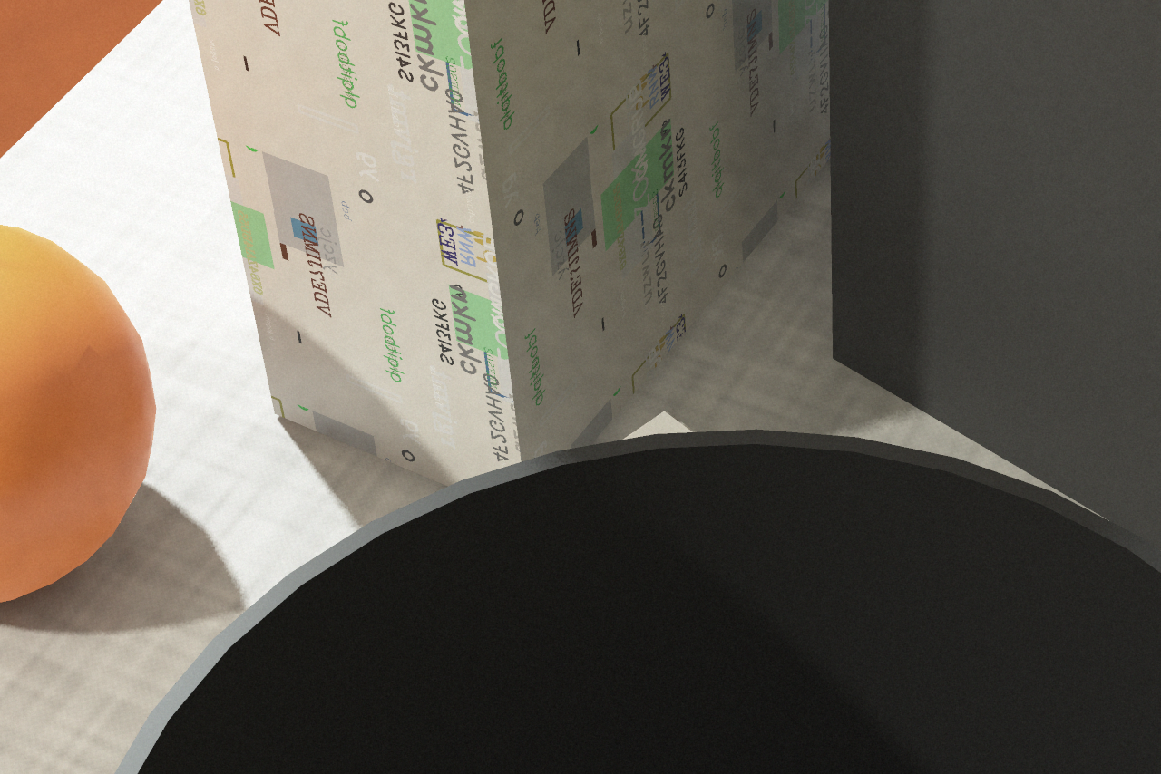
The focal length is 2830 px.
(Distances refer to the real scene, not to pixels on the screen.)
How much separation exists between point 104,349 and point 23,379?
1.9cm

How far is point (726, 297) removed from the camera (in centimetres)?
57.6

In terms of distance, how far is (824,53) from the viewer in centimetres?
58.1

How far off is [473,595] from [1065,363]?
5.43 inches

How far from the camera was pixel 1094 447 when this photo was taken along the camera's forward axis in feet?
1.693

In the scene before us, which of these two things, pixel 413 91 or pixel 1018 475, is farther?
pixel 1018 475

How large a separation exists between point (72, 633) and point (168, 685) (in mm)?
24

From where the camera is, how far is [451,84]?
0.465 metres

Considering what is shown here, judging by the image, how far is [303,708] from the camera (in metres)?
0.413

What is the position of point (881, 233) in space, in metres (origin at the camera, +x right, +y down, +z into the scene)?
(0.056, -0.029, 0.526)

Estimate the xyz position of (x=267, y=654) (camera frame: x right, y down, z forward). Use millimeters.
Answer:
(-44, 38, 401)

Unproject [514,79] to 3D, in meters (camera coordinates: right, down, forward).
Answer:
(-0.011, -0.051, 0.472)

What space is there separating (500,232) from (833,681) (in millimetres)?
99

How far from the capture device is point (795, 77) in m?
0.573

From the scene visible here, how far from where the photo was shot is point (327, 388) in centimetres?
54.3

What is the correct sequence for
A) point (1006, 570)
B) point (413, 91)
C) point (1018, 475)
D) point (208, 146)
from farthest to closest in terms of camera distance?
point (208, 146) → point (1018, 475) → point (413, 91) → point (1006, 570)

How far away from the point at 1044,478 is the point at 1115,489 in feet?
0.057

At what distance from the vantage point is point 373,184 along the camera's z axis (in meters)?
0.494

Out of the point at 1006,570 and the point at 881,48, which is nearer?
the point at 1006,570

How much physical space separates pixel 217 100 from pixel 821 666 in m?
0.151

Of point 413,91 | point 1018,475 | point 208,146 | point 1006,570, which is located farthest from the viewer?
point 208,146

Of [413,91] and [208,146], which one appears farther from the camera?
[208,146]

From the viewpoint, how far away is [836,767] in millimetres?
461
